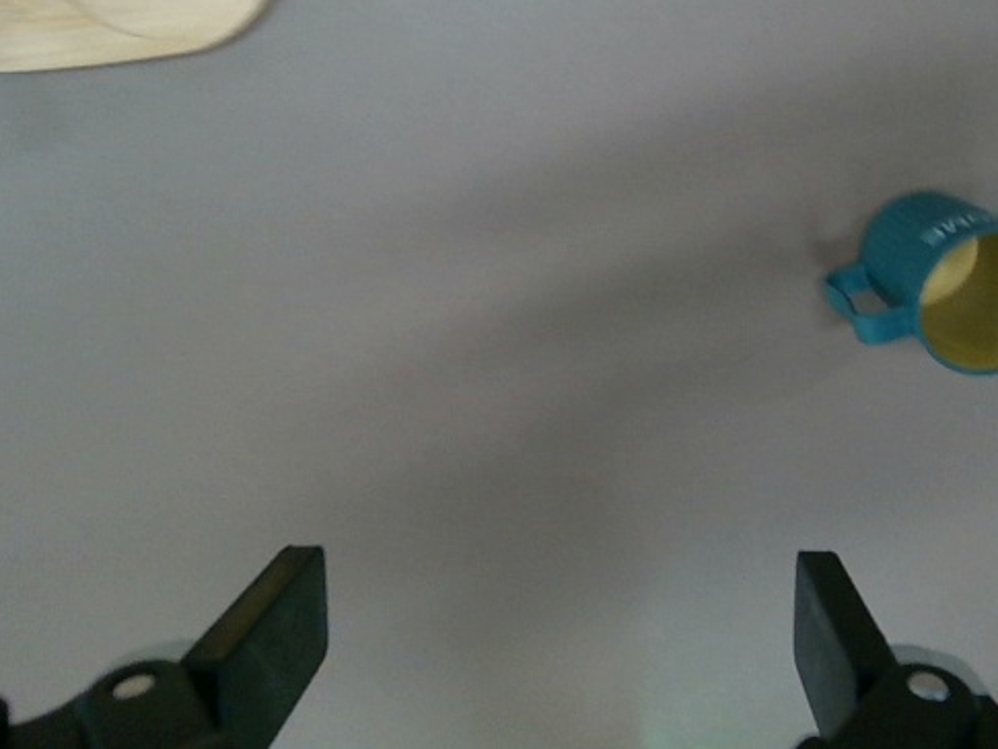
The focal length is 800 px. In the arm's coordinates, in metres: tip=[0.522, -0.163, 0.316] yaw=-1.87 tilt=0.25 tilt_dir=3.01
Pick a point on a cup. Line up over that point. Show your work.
Cup: pixel (974, 284)
Spot straight below the gripper: (570, 190)
Gap right in the picture ≈ 0.241 m
Gap up in the picture ≈ -0.061 m
Picture right, in the arm's axes = (cos(yaw), sin(yaw)) = (cos(-1.87), sin(-1.87)) = (-0.295, -0.956)
Picture up, in the arm's axes = (-sin(yaw), cos(yaw)) = (0.956, -0.295)
Move = gap right · picture right + gap up · picture up = 0.241 · (-0.295, -0.956) + (-0.061) · (0.956, -0.295) = (-0.129, -0.212) m
Goal = tip + move = (0.522, -0.163) + (-0.129, -0.212) = (0.393, -0.375) m
Length of the move = √((-0.129)² + (-0.212)²) = 0.248 m
Lined up to begin with (within 0.02 m)? 0.248 ≥ 0.02, so no
